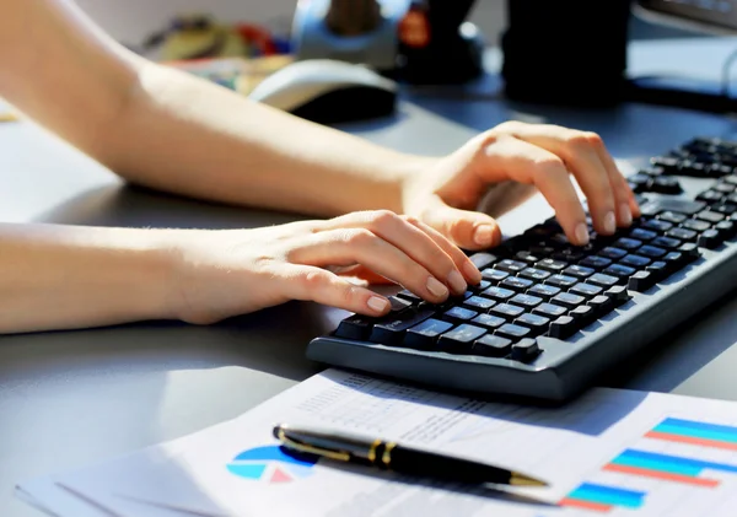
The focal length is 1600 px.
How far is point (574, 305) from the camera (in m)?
0.825
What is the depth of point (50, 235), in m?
0.916
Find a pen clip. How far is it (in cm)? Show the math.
Pixel: (312, 448)
Endpoints: (279, 437), (349, 459)
Apparent size = √((349 - 279)² + (459 - 437)²) = 73 px
True size ≈ 3.3 cm
Depth = focal length · true size / apparent size = 1600 · 3.3 / 73 = 72.3 cm
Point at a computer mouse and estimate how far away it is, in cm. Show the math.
Pixel: (328, 91)
Endpoints: (254, 87), (396, 96)
Apparent size = √((396 - 254)² + (96 - 87)²) = 142 px
True size ≈ 12.0 cm
Depth = focal length · true size / apparent size = 1600 · 12.0 / 142 = 135.2 cm
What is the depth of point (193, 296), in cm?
89.4
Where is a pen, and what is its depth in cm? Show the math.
Pixel: (397, 458)
Endpoints: (274, 434), (544, 485)
Apparent size = √((544 - 274)² + (485 - 434)²) = 275 px
True size ≈ 12.3 cm
Depth = focal length · true size / apparent size = 1600 · 12.3 / 275 = 71.6 cm
